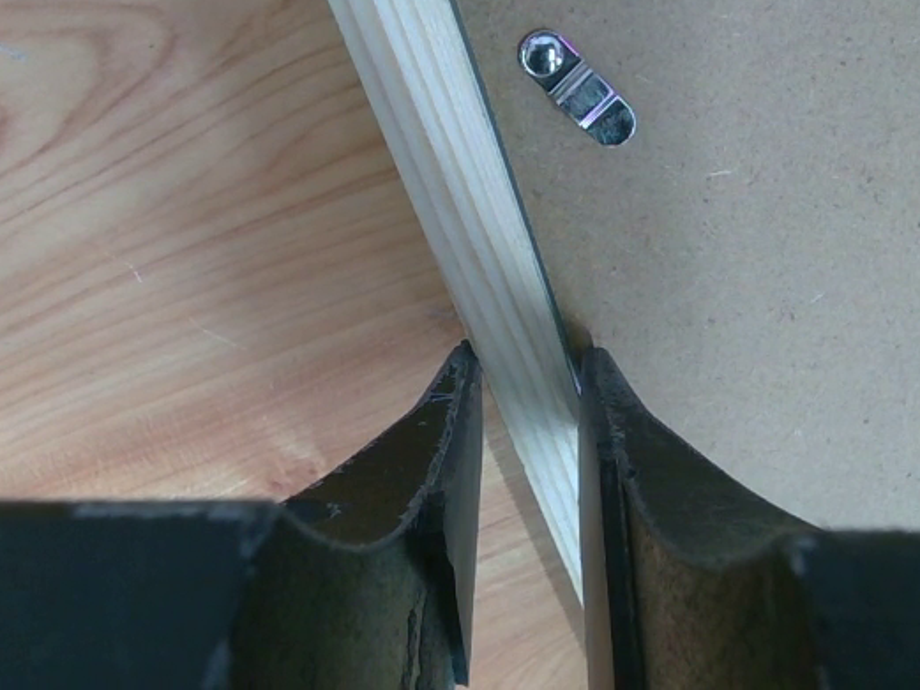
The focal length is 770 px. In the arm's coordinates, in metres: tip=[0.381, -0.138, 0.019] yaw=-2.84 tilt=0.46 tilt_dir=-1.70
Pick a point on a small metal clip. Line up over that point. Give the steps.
Small metal clip: at (580, 90)
Going straight down, the gripper lands at: (533, 363)
Gap right in the image ≈ 0.008 m
Gap up in the image ≈ 0.052 m
Image right, in the arm's axes = (cos(yaw), sin(yaw)) = (cos(-2.84), sin(-2.84)) = (-0.955, -0.297)
Image up, in the arm's axes = (-sin(yaw), cos(yaw)) = (0.297, -0.955)
Move = gap right × image right + gap up × image up = 0.008 × (-0.955, -0.297) + 0.052 × (0.297, -0.955) = (0.008, -0.052) m
Goal = tip + move = (0.381, -0.138) + (0.008, -0.052) = (0.389, -0.190) m
Length of the move = √(0.008² + (-0.052)²) = 0.053 m
Lined up to begin with (within 0.02 m)? 0.053 ≥ 0.02, so no
